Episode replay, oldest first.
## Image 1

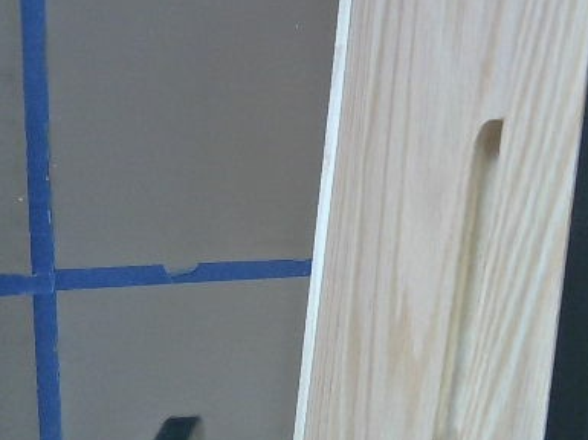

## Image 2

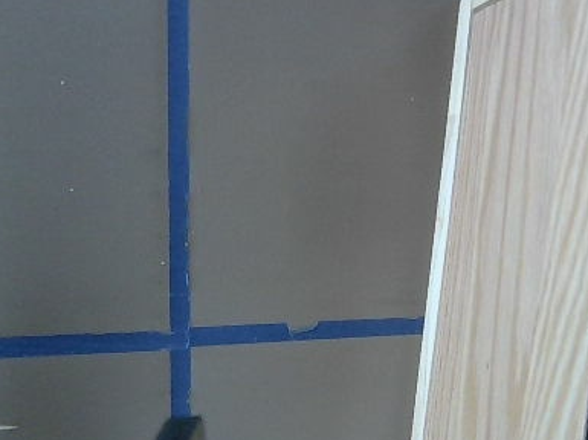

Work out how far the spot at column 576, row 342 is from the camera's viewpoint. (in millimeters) about 247 mm
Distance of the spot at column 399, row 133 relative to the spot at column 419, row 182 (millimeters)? about 28 mm
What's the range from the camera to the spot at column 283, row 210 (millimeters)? about 366 mm
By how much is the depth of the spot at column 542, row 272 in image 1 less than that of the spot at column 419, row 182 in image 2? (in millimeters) 181 mm
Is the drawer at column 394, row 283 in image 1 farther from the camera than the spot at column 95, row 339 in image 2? no
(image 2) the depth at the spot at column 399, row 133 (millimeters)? about 376 mm
